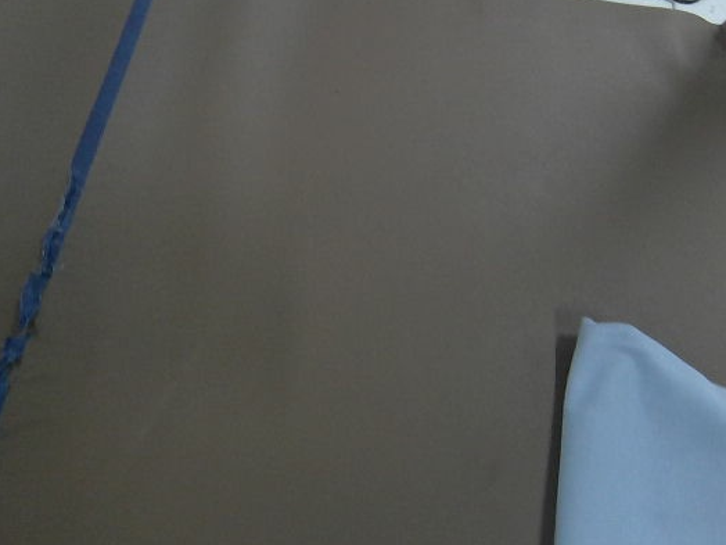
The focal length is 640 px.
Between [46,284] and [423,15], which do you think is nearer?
[46,284]

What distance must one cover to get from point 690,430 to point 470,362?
112mm

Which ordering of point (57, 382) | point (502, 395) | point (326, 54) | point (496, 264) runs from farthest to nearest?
point (326, 54), point (496, 264), point (502, 395), point (57, 382)

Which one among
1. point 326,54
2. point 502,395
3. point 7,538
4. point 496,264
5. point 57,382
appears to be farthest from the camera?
point 326,54

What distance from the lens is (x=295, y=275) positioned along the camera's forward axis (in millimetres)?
320

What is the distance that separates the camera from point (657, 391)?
32.2cm

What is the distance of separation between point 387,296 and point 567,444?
110 mm

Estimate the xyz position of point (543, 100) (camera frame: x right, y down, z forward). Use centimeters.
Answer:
(10.7, -10.2, 38.3)

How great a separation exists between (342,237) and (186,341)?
9.3cm

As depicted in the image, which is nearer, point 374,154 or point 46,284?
point 46,284

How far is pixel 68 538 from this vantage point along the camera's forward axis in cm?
26.2

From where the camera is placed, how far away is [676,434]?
31.5 centimetres

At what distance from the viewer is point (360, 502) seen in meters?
0.284

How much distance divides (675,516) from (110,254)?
0.960 feet

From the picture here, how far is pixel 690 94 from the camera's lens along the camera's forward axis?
0.401 meters

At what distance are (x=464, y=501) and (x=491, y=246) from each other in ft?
0.422

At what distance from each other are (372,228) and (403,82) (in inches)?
3.83

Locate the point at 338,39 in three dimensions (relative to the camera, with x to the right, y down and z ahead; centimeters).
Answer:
(-1.4, -13.8, 37.9)

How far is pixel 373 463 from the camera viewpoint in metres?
0.291

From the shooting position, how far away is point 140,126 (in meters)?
0.338

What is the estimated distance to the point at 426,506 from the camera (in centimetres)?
28.7

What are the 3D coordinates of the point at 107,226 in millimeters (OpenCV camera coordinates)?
(-126, -23, 315)
